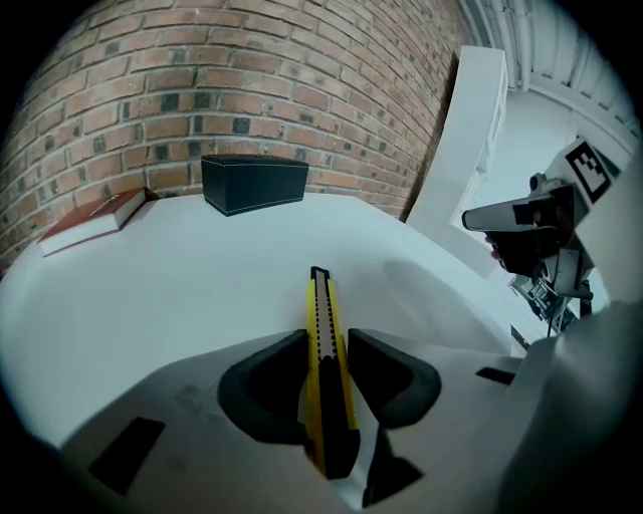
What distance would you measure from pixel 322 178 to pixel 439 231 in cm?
70.2

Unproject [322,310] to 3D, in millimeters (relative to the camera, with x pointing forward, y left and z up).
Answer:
(115, 1, -43)

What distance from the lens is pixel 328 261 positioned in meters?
0.197

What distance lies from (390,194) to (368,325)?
795mm

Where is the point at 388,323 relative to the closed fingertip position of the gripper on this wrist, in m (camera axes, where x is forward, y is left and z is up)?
(0.026, -0.056, -0.013)

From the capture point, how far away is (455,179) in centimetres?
58.8

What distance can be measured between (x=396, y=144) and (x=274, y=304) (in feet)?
2.577

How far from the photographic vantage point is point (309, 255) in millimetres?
198

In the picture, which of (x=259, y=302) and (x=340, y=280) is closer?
(x=259, y=302)

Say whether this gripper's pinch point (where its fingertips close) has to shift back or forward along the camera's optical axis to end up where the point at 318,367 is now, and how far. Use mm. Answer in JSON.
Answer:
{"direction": "back", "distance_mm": 22}

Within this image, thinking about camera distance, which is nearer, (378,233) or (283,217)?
(283,217)

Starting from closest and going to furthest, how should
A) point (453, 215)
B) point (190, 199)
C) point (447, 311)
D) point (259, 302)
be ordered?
1. point (259, 302)
2. point (447, 311)
3. point (190, 199)
4. point (453, 215)

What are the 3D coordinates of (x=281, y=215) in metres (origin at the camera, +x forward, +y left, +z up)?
(0.281, 0.080, 0.080)

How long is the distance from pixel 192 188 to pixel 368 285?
0.450 meters

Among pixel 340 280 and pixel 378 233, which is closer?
pixel 340 280

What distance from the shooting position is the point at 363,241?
0.266 metres

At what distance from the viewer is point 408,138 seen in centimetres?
55.9

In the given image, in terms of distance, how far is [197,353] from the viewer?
0.092m

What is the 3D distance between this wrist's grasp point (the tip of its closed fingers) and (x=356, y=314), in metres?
0.037

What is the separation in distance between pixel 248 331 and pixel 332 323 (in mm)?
65

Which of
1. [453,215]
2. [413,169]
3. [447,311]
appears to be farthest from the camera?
[413,169]

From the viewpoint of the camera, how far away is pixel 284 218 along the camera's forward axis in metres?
0.273

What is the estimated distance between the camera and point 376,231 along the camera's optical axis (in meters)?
0.318

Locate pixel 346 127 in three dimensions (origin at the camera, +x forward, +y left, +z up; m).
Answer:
(0.408, -0.075, 0.424)

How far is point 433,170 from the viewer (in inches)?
26.45

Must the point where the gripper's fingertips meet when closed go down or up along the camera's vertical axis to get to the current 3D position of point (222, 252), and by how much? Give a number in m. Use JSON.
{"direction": "up", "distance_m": 0.058}

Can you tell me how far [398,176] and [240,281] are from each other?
847 mm
